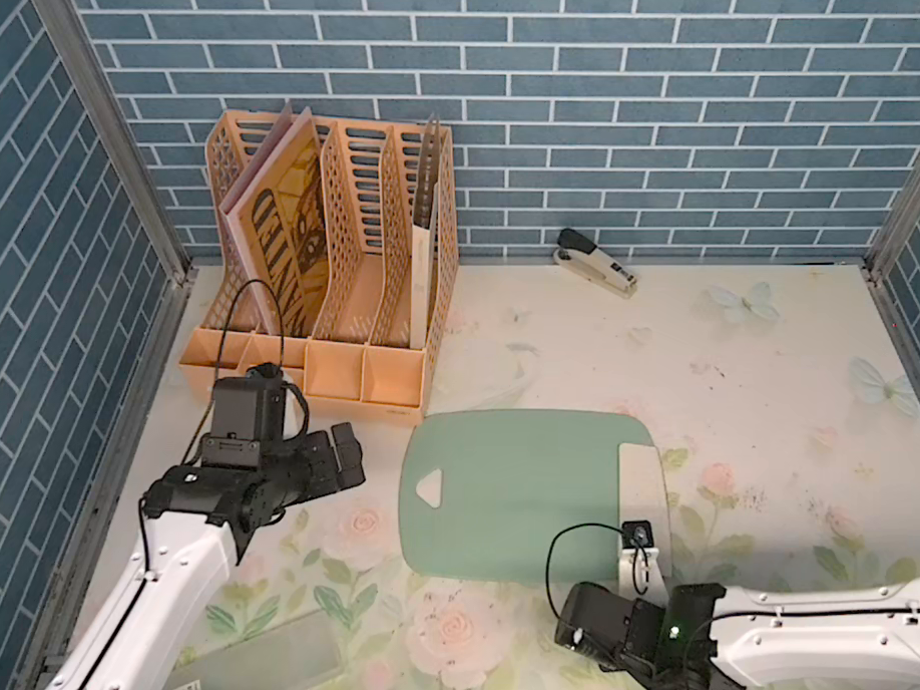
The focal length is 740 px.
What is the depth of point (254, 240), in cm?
91.5
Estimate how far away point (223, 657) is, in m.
0.834
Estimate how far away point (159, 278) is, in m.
1.236
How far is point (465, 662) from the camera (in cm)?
83.3
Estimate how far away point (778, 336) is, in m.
1.159
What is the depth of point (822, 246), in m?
1.260
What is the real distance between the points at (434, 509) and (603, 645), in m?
0.349
